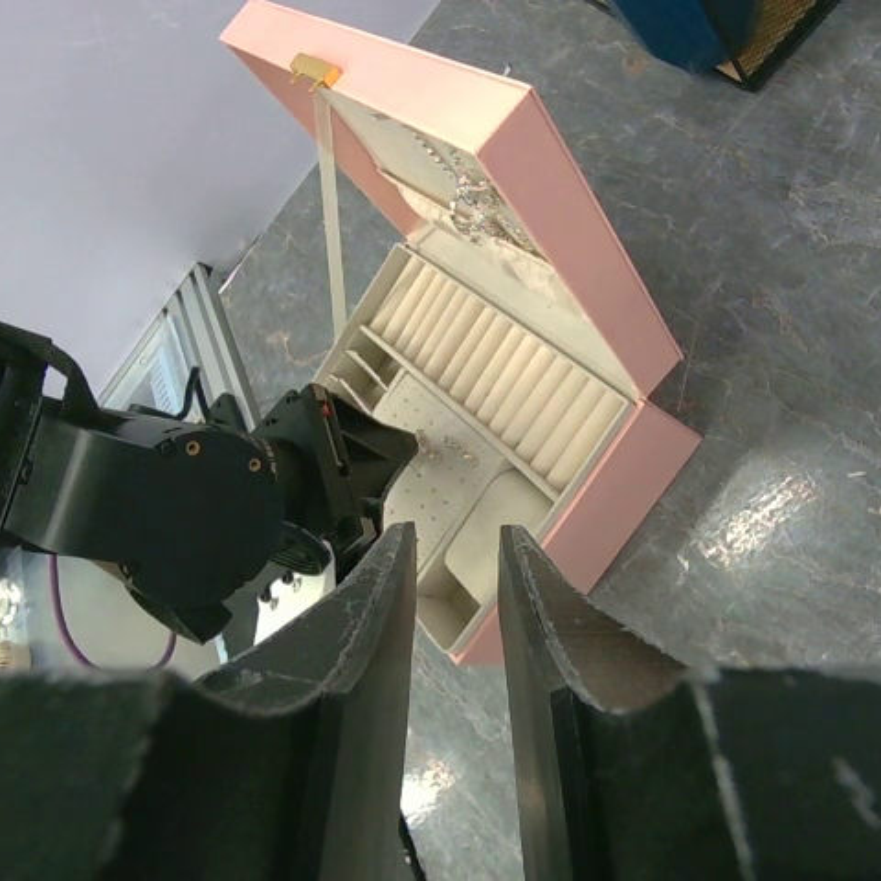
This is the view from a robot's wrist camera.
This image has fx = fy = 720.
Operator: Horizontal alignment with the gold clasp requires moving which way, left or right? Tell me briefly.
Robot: Confirmed: left.
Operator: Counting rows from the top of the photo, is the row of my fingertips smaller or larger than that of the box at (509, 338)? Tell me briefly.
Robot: The row number is larger for the fingertips.
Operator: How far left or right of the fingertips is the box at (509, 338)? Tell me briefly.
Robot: Approximately 0.029 m right.
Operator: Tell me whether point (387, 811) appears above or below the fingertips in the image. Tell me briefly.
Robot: In the image, point (387, 811) is below the fingertips.
